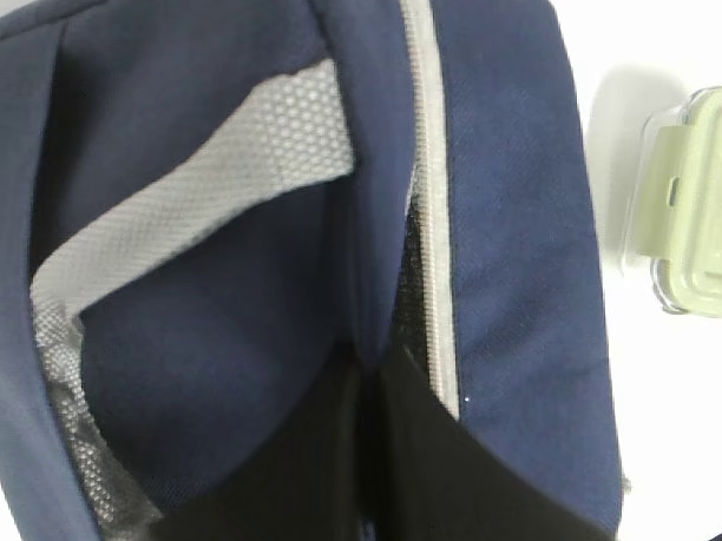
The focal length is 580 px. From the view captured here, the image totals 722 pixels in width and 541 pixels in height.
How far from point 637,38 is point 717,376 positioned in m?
0.291

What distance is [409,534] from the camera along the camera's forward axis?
0.201 ft

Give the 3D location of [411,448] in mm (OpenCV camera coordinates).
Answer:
(7, 24, 80)

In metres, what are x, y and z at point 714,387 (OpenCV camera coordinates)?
(0.300, 0.099, 0.503)

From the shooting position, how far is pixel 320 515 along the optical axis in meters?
0.061

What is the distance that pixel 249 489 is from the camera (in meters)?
0.067

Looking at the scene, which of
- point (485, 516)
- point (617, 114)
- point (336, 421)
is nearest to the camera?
point (485, 516)

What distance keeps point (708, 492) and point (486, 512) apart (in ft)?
1.831

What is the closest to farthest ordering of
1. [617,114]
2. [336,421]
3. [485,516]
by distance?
[485,516], [336,421], [617,114]

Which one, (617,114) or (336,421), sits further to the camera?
(617,114)

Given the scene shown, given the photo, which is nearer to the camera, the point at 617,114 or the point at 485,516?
the point at 485,516

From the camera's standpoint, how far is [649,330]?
47.8 centimetres

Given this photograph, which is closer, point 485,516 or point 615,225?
point 485,516

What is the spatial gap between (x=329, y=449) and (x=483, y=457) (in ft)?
0.067

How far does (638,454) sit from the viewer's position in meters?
0.486

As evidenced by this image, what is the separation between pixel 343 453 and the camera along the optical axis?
0.079m

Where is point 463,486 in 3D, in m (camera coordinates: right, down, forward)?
(0.012, 0.026, 0.070)

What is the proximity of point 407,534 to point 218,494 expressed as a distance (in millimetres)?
21

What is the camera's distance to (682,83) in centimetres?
44.7

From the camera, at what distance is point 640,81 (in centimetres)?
43.6

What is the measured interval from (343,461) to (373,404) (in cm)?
3.0

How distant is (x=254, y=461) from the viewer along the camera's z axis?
2.94 inches
